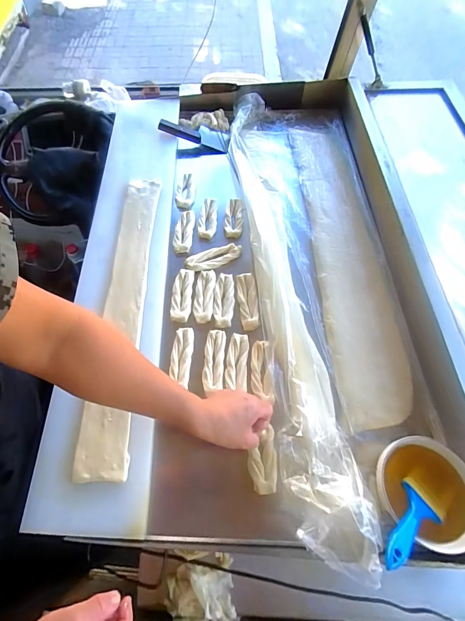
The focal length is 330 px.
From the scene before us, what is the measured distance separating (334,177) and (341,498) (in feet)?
2.139

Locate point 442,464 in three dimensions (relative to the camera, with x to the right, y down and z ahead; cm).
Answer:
(28.4, 20.4, 54.4)

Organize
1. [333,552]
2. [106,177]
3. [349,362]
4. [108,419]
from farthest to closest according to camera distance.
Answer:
[106,177] → [349,362] → [108,419] → [333,552]

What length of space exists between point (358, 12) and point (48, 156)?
0.939 metres

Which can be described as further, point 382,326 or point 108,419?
point 382,326

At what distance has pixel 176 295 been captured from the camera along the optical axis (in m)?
0.652

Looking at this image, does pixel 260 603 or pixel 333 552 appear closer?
pixel 333 552

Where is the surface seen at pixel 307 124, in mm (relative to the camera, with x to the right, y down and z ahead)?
(207, -528, 912)

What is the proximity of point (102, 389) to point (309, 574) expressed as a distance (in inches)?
16.42

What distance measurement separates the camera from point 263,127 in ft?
2.965

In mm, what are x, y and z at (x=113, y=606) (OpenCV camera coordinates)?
(-136, 319, 402)

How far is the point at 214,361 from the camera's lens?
60.5cm

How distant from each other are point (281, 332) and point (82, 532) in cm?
42.0

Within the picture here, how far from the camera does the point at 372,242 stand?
718 millimetres

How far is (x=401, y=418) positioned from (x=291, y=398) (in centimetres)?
17.1

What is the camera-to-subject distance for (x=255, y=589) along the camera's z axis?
54.4 centimetres

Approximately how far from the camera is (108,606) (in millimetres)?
398

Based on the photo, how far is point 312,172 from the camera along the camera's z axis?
0.814 m

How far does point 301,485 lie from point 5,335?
0.429m

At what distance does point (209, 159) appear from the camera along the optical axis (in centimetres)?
87.5

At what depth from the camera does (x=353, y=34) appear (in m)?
0.886

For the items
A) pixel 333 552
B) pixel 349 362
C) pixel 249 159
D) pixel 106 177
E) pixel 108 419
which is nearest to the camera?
pixel 333 552

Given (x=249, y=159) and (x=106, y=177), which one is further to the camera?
(x=249, y=159)
